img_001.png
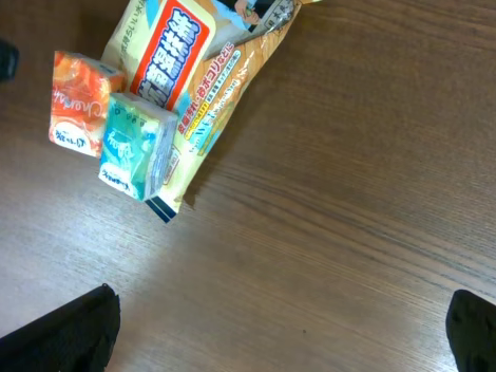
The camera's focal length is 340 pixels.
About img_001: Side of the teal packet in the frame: left.
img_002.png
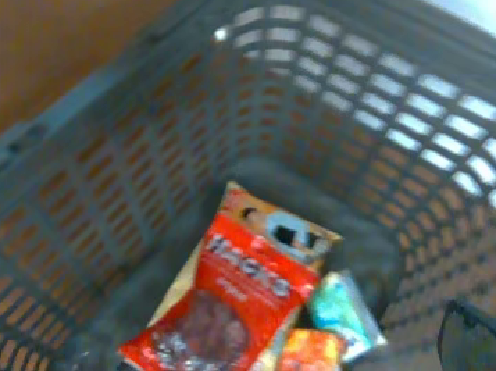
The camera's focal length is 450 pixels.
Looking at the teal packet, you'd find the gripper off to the left in this shot.
